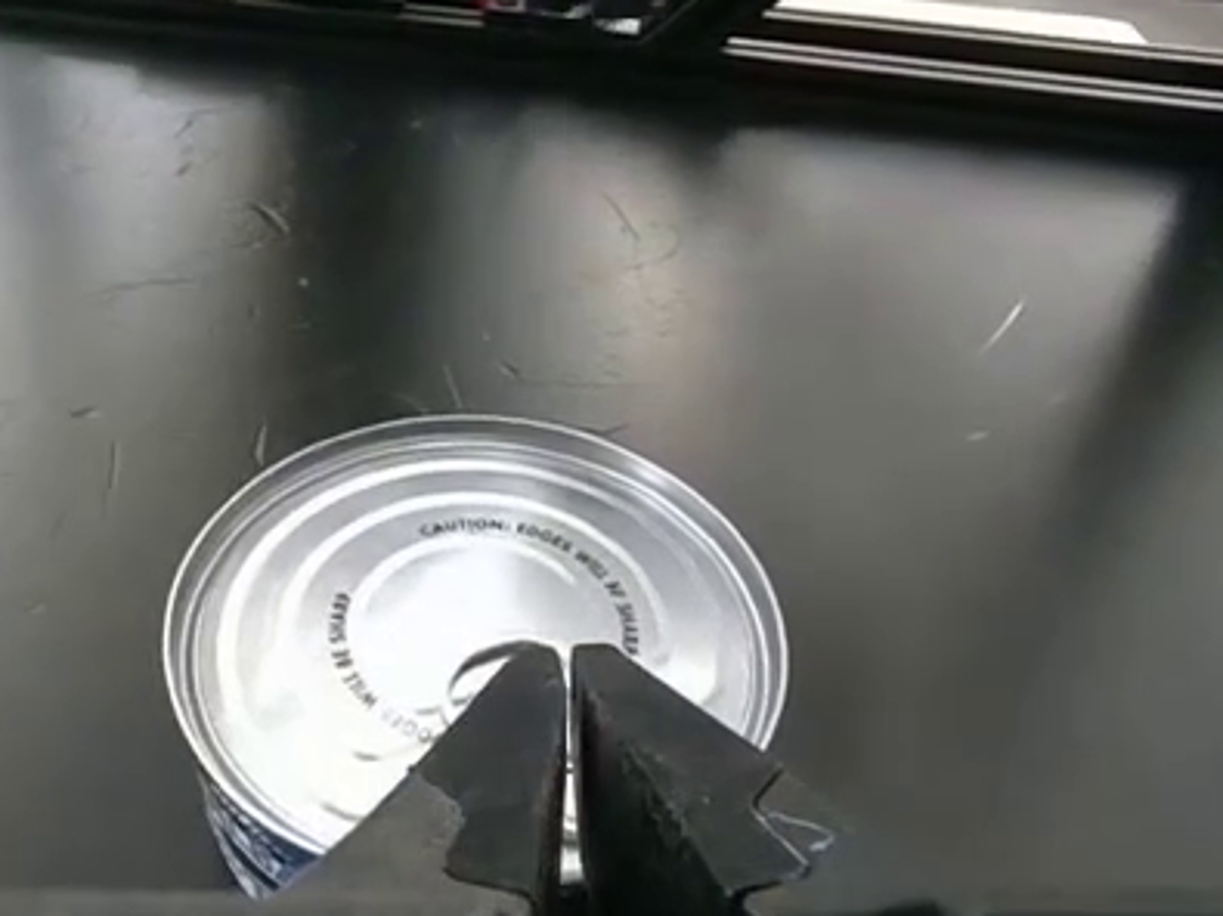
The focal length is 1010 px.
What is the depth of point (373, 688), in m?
0.129
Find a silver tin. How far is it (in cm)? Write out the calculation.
Pixel: (444, 536)
Edge pixels: (176, 701), (734, 536)
Size in the image = sqrt((734 - 176)^2 + (701 - 536)^2) = 582 px
Real size ≈ 8.0 cm
Distance = focal length * real size / size in the image = 1010 * 8.0 / 582 = 13.9 cm
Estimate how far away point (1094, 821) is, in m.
0.157
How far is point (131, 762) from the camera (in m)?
0.158
